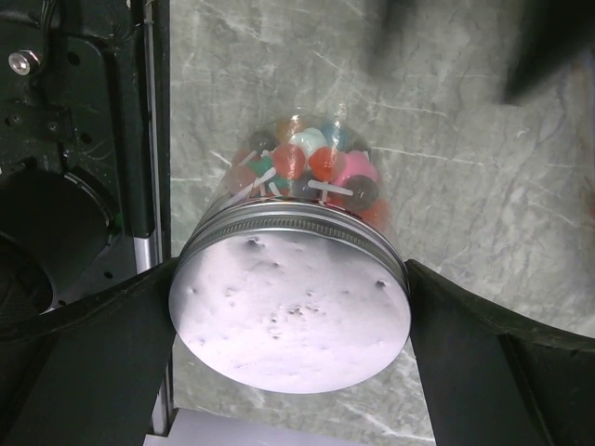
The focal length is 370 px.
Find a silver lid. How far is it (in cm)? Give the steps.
Location: (288, 295)
Endpoints: (170, 296), (405, 296)
Apparent size = 405 - 170 = 235 px
Real size ≈ 7.7 cm
Depth = focal length × real size / apparent size = 370 × 7.7 / 235 = 12.1 cm
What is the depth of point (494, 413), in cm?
7.3
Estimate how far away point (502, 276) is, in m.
0.233
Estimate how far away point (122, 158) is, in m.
0.206
